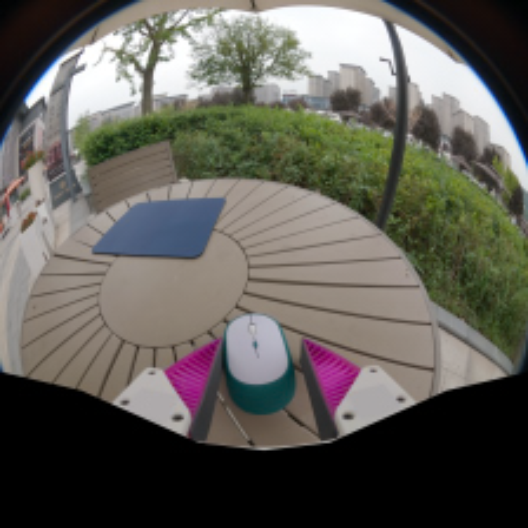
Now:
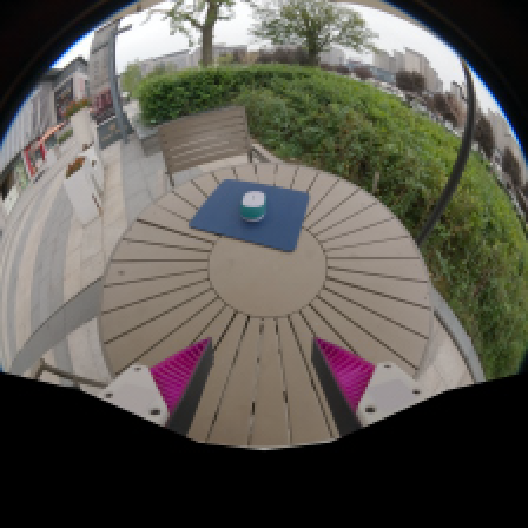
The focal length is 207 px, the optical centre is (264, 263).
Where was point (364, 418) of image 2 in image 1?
on the gripper
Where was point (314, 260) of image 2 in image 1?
[230, 261]
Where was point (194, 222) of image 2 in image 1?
[97, 248]
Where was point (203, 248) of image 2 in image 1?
[99, 272]
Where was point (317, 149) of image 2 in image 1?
hidden
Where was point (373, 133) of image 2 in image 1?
[307, 151]
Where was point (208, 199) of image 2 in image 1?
[115, 223]
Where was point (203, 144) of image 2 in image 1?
[131, 184]
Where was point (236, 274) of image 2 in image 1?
[127, 294]
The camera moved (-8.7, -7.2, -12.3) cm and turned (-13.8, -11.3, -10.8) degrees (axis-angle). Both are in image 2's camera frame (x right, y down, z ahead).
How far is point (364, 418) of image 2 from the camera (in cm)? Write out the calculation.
In image 1: it moves with the camera, so can't triangulate
Estimated depth ≈ 5.7 cm
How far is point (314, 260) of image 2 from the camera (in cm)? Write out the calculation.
In image 1: (230, 261)
Lens distortion: small
With the camera's turn undone = (230, 261) rotated by (13.8, 11.3, 10.8) degrees = (276, 208)
Disparity in y = 208 - 260 = -52 px
Pixels from centre = 208 - 263 = -55 px
Depth = (focal length * move down - pixels from centre * move ahead) / disparity = (207 * (-7.2) - (-55) * (-12.3)) / (-52) = (-1490.4 - 676.5) / (-52) = -2166.9 / (-52) = 41.7 cm
